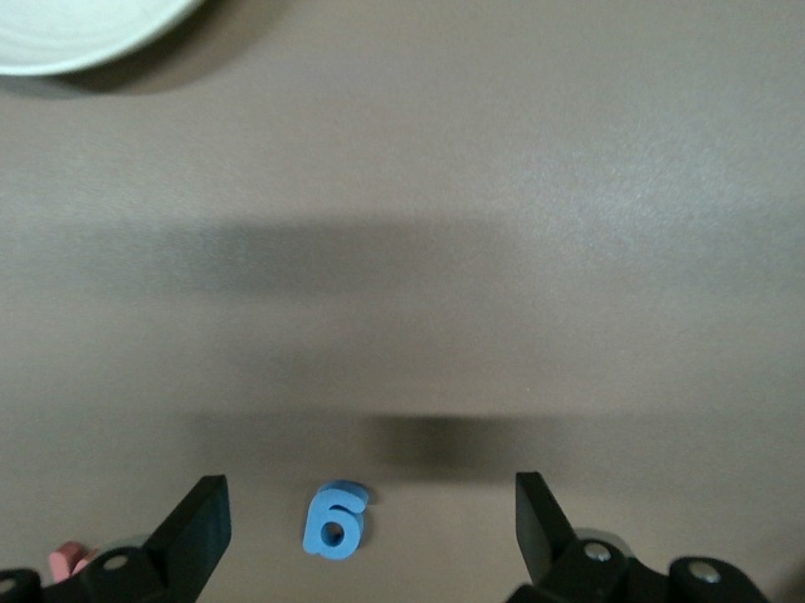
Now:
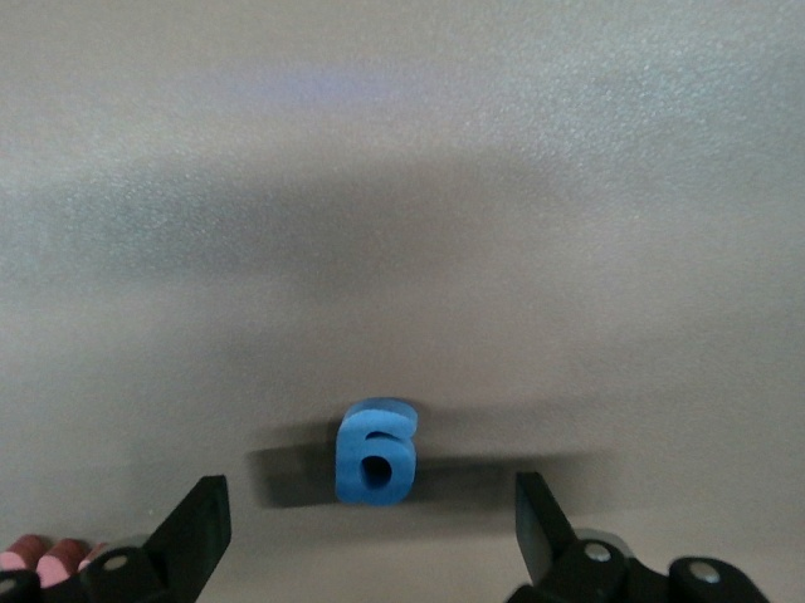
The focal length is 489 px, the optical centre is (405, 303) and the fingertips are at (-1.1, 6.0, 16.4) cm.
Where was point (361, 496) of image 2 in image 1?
[320, 549]
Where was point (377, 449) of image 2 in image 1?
[336, 517]
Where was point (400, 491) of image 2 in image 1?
[348, 550]
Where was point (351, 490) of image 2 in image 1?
[314, 543]
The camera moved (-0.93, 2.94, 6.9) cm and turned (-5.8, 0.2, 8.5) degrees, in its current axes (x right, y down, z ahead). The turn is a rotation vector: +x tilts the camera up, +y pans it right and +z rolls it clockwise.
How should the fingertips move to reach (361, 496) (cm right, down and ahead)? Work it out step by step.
In image 1: (320, 549)
Lens distortion: small
With the camera's turn undone = (320, 549) rotated by (5.8, -0.2, -8.5) degrees = (354, 499)
Disparity in x = 354 - 361 = -7 px, too small to triangulate
Depth by eye ~ 14.5 cm
Right of the camera = (x - centre x) * depth / focal length = (361 - 405) * 14.5 / 489 = -1.3 cm
Down from the camera = (y - centre y) * depth / focal length = (496 - 303) * 14.5 / 489 = 5.7 cm
From the fingertips = (right, down, depth) - fingertips = (-1.3, 5.7, 14.5) - (-1.1, 6.0, 16.4) = (-0.2, -0.3, -1.9) cm
Between the fingers? yes
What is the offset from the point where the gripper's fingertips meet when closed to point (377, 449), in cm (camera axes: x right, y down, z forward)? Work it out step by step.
In image 1: (336, 517)
Lens distortion: small, but the point shifts too little to triangulate reliably
Depth by eye ~ 14.1 cm
Right of the camera = (x - centre x) * depth / focal length = (377 - 405) * 14.1 / 489 = -0.8 cm
Down from the camera = (y - centre y) * depth / focal length = (449 - 303) * 14.1 / 489 = 4.2 cm
From the fingertips = (right, down, depth) - fingertips = (-0.8, 4.2, 14.1) - (-1.1, 6.0, 16.4) = (0.3, -1.8, -2.3) cm
Between the fingers? no
